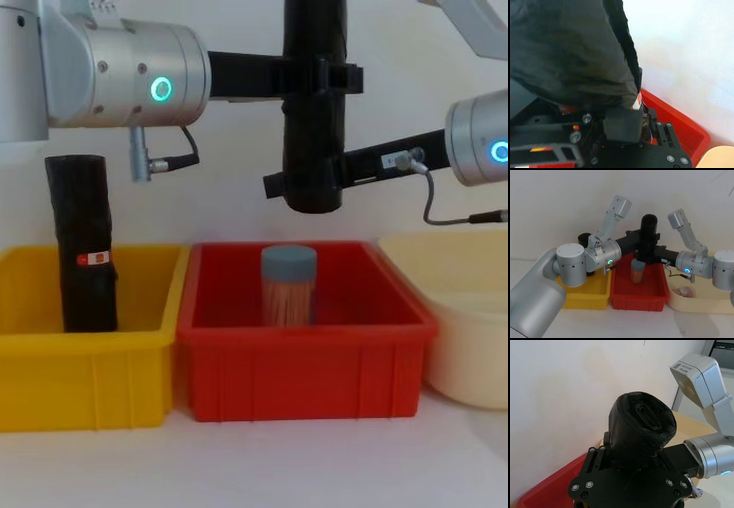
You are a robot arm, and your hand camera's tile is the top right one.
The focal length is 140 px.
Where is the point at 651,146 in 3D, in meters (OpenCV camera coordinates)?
(0.023, 0.049, 0.107)

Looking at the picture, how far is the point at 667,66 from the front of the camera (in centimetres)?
23.1

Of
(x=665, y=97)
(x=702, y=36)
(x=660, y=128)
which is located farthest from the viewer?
(x=665, y=97)

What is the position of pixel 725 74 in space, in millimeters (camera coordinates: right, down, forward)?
(131, -12, 173)

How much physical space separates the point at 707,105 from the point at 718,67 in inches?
2.70

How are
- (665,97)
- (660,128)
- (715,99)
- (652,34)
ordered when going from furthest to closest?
(665,97) → (652,34) → (715,99) → (660,128)

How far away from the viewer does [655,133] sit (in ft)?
0.456

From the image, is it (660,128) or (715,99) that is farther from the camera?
(715,99)

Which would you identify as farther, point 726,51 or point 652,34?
point 652,34

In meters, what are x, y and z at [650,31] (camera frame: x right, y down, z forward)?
(0.046, -0.086, 0.226)

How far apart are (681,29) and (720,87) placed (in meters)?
0.097

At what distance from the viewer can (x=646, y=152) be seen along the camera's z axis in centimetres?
10.3

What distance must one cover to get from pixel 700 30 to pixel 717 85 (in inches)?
3.13

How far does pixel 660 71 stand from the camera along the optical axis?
0.813 feet

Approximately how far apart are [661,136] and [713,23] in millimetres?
139

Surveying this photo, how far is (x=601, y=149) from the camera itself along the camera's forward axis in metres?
0.104

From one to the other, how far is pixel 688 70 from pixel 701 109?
7.2 centimetres

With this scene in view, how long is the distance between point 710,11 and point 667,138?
0.477 ft

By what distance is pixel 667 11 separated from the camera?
187 mm

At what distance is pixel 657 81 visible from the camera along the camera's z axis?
0.266m

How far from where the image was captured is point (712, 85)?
192 mm

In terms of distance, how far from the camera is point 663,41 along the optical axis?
214 millimetres
